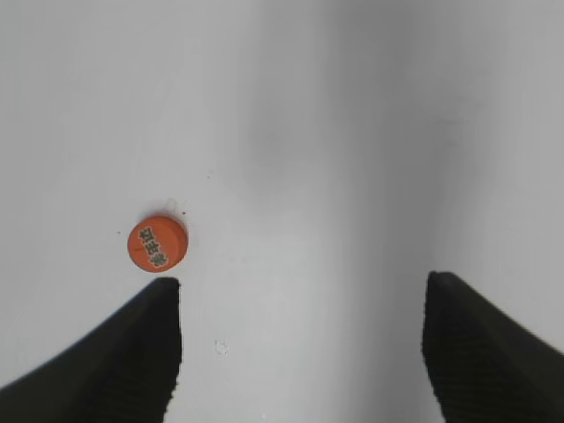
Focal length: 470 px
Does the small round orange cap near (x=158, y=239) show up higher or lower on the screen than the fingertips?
Higher.
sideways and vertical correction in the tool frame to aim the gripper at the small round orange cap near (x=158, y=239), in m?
0.074 meters left, 0.043 meters down.
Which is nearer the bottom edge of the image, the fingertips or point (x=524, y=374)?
Point (x=524, y=374).
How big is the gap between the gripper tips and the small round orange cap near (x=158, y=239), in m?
Approximately 0.149 meters.
